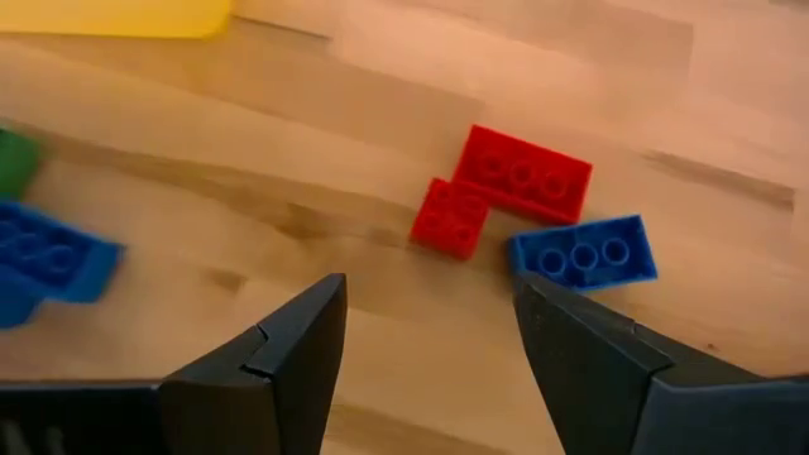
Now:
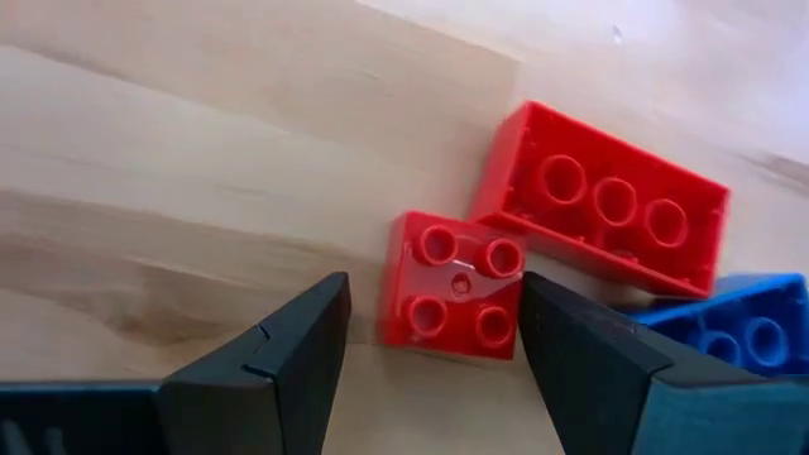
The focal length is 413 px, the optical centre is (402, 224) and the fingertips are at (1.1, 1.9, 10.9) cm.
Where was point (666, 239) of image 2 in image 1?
[554, 193]
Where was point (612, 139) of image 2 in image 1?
[520, 140]
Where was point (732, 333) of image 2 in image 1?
[593, 244]
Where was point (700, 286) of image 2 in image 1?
[572, 217]
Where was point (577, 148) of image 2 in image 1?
[501, 147]
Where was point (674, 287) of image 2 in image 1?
[557, 218]
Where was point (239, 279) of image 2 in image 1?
[336, 212]
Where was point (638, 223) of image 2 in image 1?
[537, 184]
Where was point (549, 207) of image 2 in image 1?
[486, 177]
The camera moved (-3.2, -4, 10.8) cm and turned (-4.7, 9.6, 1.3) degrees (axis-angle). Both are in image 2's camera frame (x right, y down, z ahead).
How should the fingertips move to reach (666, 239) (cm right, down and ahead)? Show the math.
In image 1: (554, 193)
Lens distortion: small
Corrected for the turn = (554, 193) rotated by (4.7, -9.6, -1.3) degrees = (479, 158)
Disparity in x = 479 - 666 = -187 px
Pixels from centre = 479 - 402 = 77 px
Depth = (focal length · move right - pixels from centre · move ahead) / disparity = (413 · (-3.2) - 77 · 10.8) / (-187) = (-1321.6 - 831.6) / (-187) = -2153.2 / (-187) = 11.5 cm
Right of the camera = (x - centre x) · depth / focal length = (666 - 402) · 11.5 / 413 = 7.4 cm
Down from the camera = (y - centre y) · depth / focal length = (239 - 224) · 11.5 / 413 = 0.4 cm
Offset = (right, down, depth) - fingertips = (7.4, 0.4, 11.5) - (1.1, 1.9, 10.9) = (6.3, -1.5, 0.6) cm
Between the fingers? no
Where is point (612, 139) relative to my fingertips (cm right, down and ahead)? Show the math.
In image 1: (520, 140)
Lens distortion: small
Corrected for the turn = (520, 140) rotated by (4.7, -9.6, -1.3) degrees = (447, 105)
Disparity in x = 447 - 612 = -165 px
Pixels from centre = 447 - 402 = 45 px
Depth = (focal length · move right - pixels from centre · move ahead) / disparity = (413 · (-3.2) - 45 · 10.8) / (-165) = (-1321.6 - 486) / (-165) = -1807.6 / (-165) = 11.0 cm
Right of the camera = (x - centre x) · depth / focal length = (612 - 402) · 11.0 / 413 = 5.6 cm
Down from the camera = (y - centre y) · depth / focal length = (139 - 224) · 11.0 / 413 = -2.3 cm
Offset = (right, down, depth) - fingertips = (5.6, -2.3, 11.0) - (1.1, 1.9, 10.9) = (4.5, -4.2, 0.1) cm
Between the fingers? no
